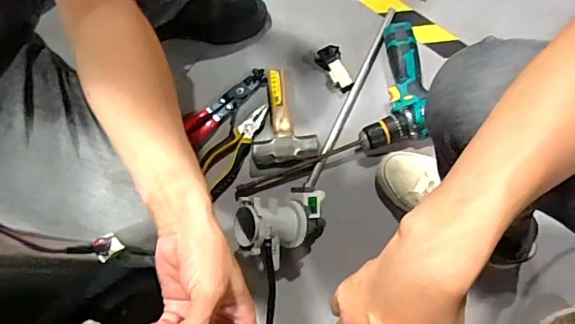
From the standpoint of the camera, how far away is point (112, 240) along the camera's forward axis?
0.495 meters

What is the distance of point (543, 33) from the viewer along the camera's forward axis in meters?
0.997

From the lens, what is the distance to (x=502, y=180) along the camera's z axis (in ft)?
0.957

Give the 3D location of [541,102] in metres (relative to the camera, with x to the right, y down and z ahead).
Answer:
(0.164, -0.039, 0.304)

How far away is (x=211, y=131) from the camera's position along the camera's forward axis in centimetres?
82.9

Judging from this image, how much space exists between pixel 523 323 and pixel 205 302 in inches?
23.96

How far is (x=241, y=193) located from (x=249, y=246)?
141mm

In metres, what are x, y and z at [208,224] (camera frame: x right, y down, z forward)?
(-0.067, 0.053, 0.399)

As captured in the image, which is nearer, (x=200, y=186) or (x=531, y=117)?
(x=531, y=117)

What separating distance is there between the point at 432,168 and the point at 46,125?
563mm

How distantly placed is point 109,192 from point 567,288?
0.700 meters

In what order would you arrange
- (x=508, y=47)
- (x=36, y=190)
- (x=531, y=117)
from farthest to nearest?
1. (x=36, y=190)
2. (x=508, y=47)
3. (x=531, y=117)

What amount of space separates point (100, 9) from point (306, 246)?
1.581 feet

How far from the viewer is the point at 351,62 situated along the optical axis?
0.850m

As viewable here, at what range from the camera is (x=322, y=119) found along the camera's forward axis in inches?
33.92

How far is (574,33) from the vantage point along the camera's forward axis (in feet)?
1.071

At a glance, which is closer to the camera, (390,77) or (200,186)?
(200,186)

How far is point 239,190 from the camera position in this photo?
799mm

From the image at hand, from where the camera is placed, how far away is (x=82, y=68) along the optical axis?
44.9 centimetres

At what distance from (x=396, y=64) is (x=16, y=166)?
59.7 centimetres

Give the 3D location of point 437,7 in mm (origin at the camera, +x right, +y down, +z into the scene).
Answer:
(285, -293, 891)

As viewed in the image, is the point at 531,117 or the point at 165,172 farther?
the point at 165,172

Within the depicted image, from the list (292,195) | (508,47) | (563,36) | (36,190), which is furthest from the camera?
(292,195)
